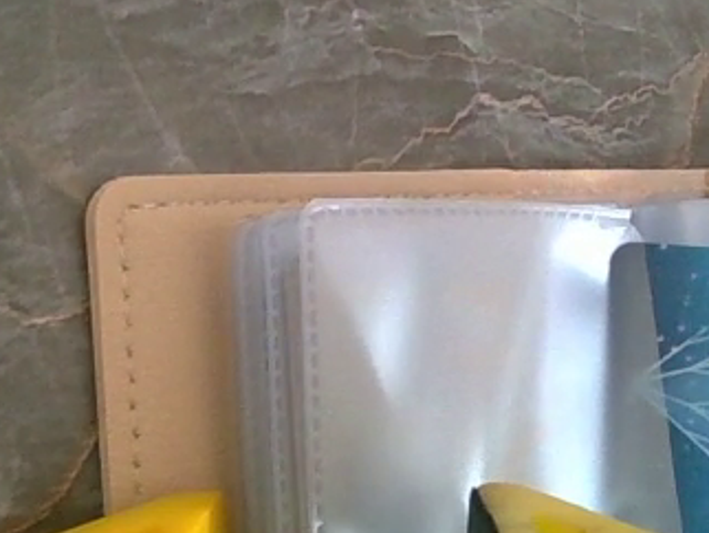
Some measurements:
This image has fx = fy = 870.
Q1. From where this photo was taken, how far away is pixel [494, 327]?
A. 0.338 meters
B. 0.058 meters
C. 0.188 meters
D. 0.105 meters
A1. D

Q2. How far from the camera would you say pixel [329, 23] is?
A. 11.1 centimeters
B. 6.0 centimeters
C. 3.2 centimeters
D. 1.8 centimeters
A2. A

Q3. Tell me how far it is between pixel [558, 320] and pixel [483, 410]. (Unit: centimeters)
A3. 1.6 centimeters

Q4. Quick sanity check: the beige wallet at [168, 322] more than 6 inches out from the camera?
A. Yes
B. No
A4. B

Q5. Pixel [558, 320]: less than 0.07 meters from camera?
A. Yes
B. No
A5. B

